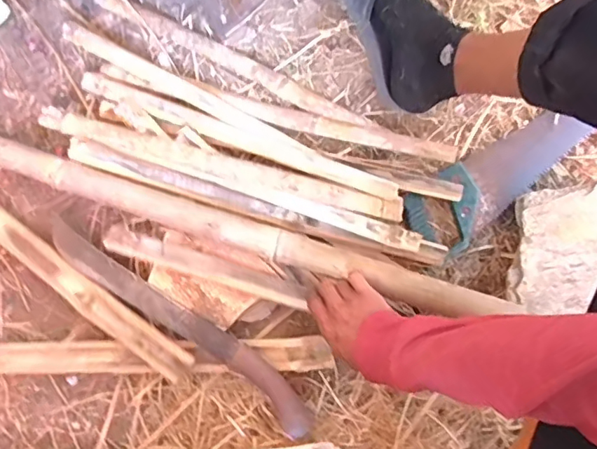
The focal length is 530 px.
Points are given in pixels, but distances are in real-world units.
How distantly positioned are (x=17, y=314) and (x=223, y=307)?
28.5 centimetres

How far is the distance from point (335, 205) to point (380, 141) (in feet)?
0.345

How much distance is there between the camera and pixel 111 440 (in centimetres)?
67.2

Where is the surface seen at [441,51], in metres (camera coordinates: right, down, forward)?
(0.169, -0.205, 0.632)

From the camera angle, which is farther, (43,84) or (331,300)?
(43,84)

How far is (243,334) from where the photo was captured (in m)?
0.680

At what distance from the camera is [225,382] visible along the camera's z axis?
0.688m

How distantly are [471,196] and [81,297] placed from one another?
0.517m

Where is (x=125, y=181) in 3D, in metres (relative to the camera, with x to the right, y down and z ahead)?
(-0.221, -0.055, 0.681)

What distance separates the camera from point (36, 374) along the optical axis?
0.687 meters

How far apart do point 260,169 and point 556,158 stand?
1.301ft

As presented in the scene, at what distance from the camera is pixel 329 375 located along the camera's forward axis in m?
0.659

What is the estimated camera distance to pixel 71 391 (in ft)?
2.255

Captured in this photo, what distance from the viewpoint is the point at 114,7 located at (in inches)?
30.07

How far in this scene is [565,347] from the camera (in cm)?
34.2

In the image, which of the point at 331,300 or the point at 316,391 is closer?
the point at 331,300

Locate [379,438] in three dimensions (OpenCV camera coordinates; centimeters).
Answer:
(9.6, 25.4, 63.3)

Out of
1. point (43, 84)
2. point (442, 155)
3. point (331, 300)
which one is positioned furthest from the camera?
point (43, 84)

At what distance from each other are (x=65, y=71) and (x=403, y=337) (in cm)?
59.4

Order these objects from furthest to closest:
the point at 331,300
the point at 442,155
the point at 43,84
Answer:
the point at 43,84, the point at 442,155, the point at 331,300

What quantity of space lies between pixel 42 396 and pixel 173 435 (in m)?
0.179

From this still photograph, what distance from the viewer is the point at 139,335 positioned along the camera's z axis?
2.179ft
